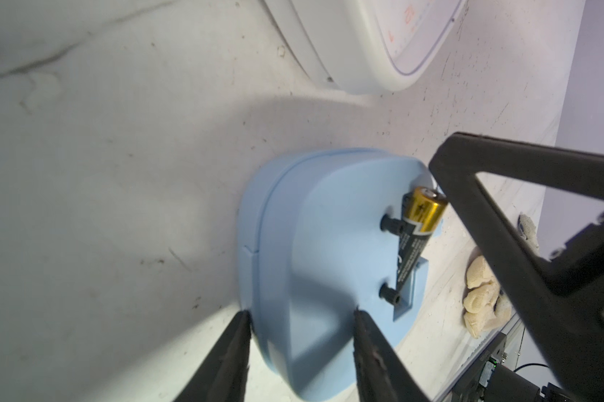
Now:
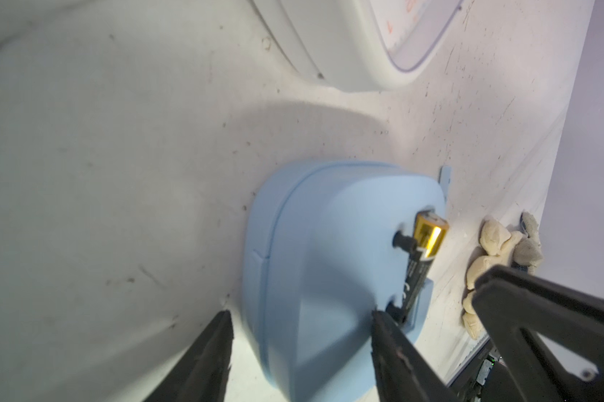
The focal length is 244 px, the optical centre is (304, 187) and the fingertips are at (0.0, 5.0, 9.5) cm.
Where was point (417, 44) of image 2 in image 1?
[415, 52]
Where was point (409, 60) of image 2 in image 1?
[409, 65]
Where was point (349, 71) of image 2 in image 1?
[356, 74]
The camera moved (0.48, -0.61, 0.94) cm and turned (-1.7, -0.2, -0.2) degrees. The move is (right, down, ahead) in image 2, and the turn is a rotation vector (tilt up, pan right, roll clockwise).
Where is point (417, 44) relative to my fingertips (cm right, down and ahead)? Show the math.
Same point in image 1: (415, 52)
Lens distortion: small
Corrected for the turn = (415, 52) rotated by (1.7, 0.2, 0.2) degrees = (418, 43)
Parallax in x = 418 - 417 = 1 px, too small to triangulate
Depth by eye: about 8.7 cm
Right of the camera: about 4.0 cm
Down from the camera: about -4.8 cm
Offset = (right, down, depth) - fingertips = (4.0, -4.8, 8.7) - (0.0, 5.0, 9.5) = (4.0, -9.8, -0.8) cm
Between the fingers? no
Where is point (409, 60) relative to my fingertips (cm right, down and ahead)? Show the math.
Same point in image 1: (409, 65)
Lens distortion: small
Corrected for the turn = (409, 65) rotated by (1.7, 0.2, 0.2) degrees = (412, 56)
Parallax in y = 56 - 60 = -4 px, too small to triangulate
Depth by eye: about 8.2 cm
Right of the camera: about 3.6 cm
Down from the camera: about -4.1 cm
Offset = (right, down, depth) - fingertips = (3.6, -4.1, 8.2) - (0.0, 5.0, 9.5) = (3.6, -9.1, -1.3) cm
Between the fingers? no
